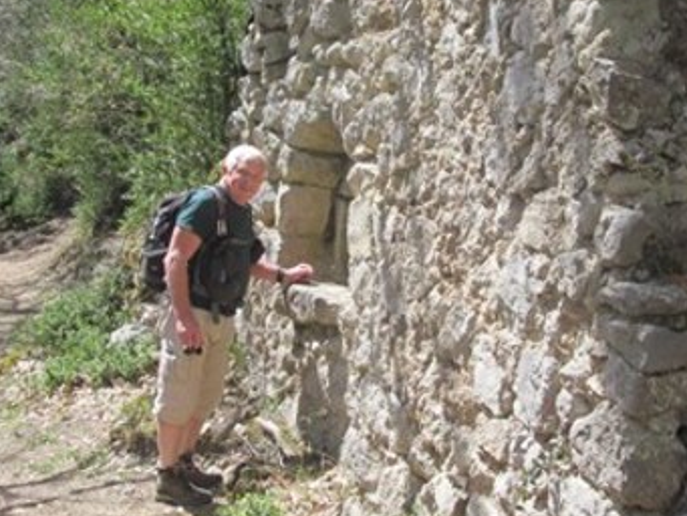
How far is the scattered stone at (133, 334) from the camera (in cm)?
821.9
